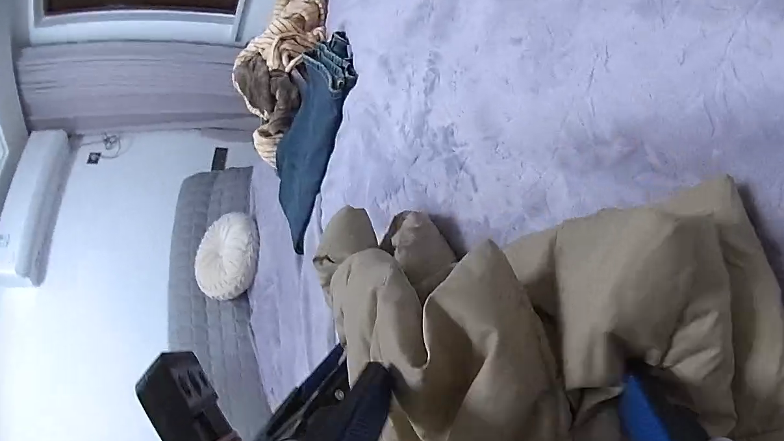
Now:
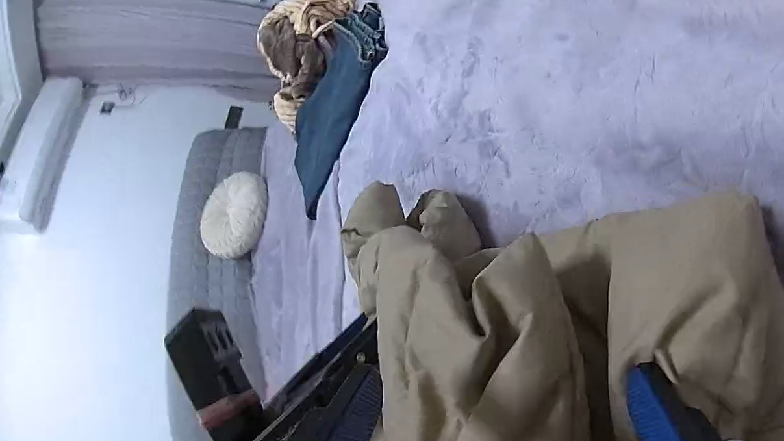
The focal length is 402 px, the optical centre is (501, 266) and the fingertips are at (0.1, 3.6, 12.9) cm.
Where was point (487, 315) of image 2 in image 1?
[433, 337]
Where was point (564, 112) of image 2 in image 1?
[524, 116]
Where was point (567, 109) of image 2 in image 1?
[527, 112]
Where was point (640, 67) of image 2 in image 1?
[593, 59]
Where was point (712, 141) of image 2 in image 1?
[674, 123]
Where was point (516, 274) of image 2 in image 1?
[475, 288]
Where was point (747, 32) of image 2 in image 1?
[700, 3]
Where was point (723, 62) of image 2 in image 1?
[677, 39]
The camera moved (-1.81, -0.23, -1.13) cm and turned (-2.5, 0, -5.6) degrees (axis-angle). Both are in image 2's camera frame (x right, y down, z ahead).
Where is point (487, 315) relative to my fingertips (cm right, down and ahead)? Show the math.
Match in image 1: (433, 337)
Lens distortion: small
Corrected for the turn = (433, 337) rotated by (2.5, 0, 5.6) degrees = (428, 312)
Disparity in x = 428 - 487 = -59 px
Pixels from centre = 428 - 501 = -73 px
Depth = (focal length * move right - pixels from centre * move ahead) / disparity = (402 * (-1.81) - (-73) * (-1.13)) / (-59) = (-727.62 - 82.49) / (-59) = -810.11 / (-59) = 13.7 cm
Right of the camera = (x - centre x) * depth / focal length = (487 - 501) * 13.7 / 402 = -0.5 cm
Down from the camera = (y - centre y) * depth / focal length = (315 - 266) * 13.7 / 402 = 1.7 cm
Offset = (right, down, depth) - fingertips = (-0.5, 1.7, 13.7) - (0.1, 3.6, 12.9) = (-0.6, -1.9, 0.8) cm
Between the fingers? maybe
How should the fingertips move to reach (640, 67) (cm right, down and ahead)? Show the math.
Match in image 1: (593, 59)
Lens distortion: too large to triangulate
Depth: about 20.6 cm
Right of the camera: about 8.2 cm
Down from the camera: about -11.7 cm
Offset = (right, down, depth) - fingertips = (8.2, -11.7, 20.6) - (0.1, 3.6, 12.9) = (8.1, -15.3, 7.7) cm
Between the fingers? no
